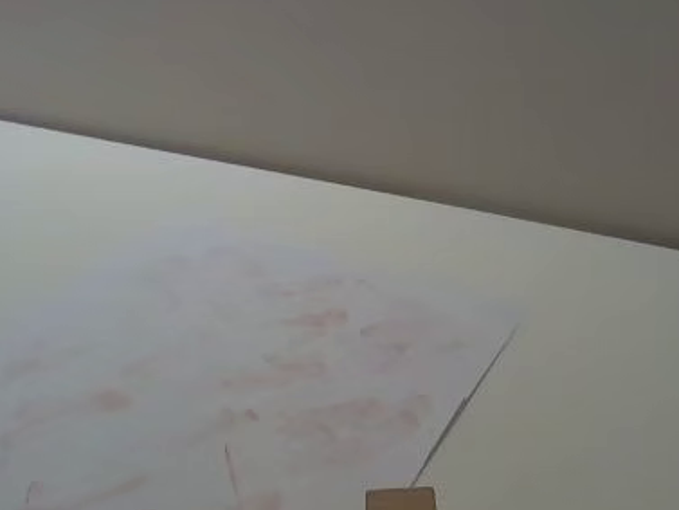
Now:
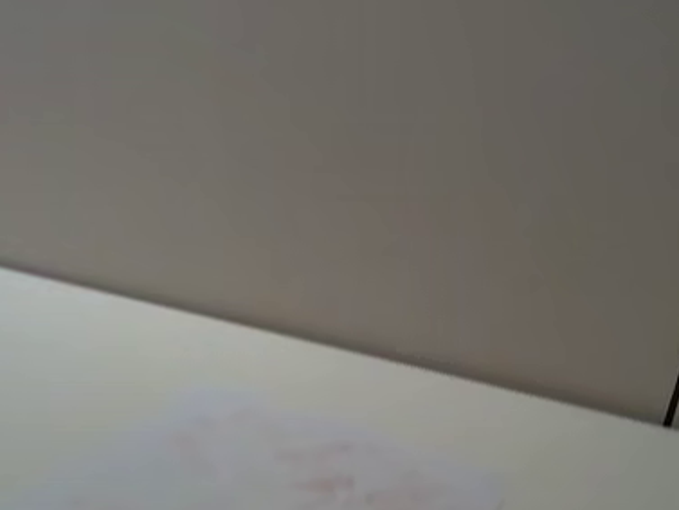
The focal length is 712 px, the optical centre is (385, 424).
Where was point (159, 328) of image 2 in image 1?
[131, 167]
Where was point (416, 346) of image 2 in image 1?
[417, 175]
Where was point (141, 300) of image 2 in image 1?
[112, 139]
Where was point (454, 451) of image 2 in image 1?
[459, 282]
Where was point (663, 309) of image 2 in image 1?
out of view
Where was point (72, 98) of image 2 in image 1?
out of view
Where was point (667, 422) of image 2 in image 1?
out of view
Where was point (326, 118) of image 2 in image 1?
out of view
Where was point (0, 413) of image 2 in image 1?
out of view
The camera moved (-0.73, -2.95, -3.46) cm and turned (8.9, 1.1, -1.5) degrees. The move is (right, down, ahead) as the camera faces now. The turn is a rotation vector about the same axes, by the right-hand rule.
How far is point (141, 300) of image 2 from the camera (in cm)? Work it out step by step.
In image 1: (112, 139)
Lens distortion: small
Without the rotation = (112, 139) rotated by (-8.9, -1.1, 1.5) degrees = (116, 252)
Shift in y = 252 - 300 = -48 px
Pixels from centre = 252 - 424 = -172 px
Depth = (focal length * move down - pixels from centre * move ahead) / shift = (712 * (-2.95) - (-172) * (-3.46)) / (-48) = (-2100.4 - 595.12) / (-48) = -2695.52 / (-48) = 56.2 cm
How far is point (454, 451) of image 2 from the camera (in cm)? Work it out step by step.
In image 1: (459, 282)
Lens distortion: small
Without the rotation = (459, 282) rotated by (-8.9, -1.1, 1.5) degrees = (446, 396)
Shift in y = 396 - 451 = -55 px
Pixels from centre = 396 - 424 = -28 px
Depth = (focal length * move down - pixels from centre * move ahead) / shift = (712 * (-2.95) - (-28) * (-3.46)) / (-55) = (-2100.4 - 96.88) / (-55) = -2197.28 / (-55) = 40.0 cm
